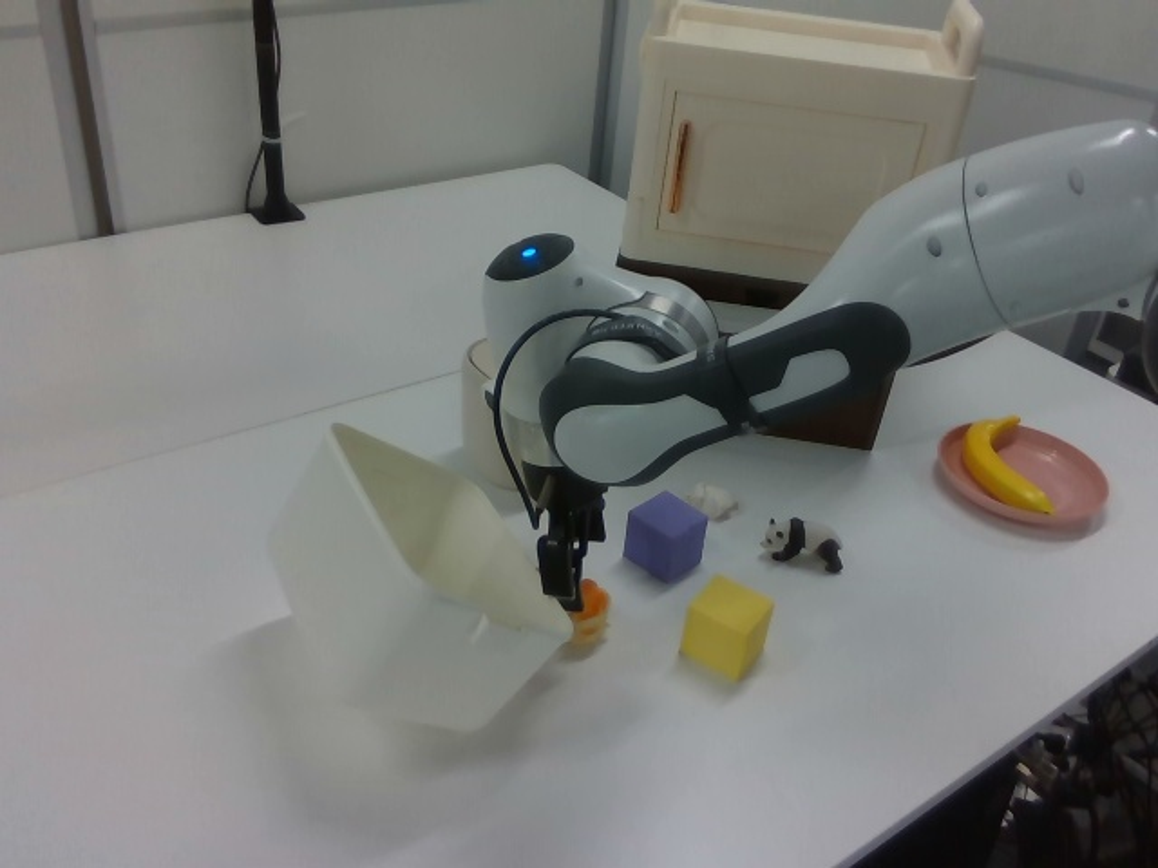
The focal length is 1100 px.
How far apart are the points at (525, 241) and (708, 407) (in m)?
0.218
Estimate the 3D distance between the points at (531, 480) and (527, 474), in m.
0.006
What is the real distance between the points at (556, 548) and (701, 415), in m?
0.256
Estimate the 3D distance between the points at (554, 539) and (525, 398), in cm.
13.8
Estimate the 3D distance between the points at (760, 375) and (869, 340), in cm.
6.9
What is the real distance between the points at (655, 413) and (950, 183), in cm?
22.9
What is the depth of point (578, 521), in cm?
95.9
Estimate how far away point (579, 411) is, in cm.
73.9
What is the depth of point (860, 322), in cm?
66.2
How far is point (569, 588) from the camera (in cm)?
94.7
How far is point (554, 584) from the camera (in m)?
0.958
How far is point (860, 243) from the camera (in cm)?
68.4
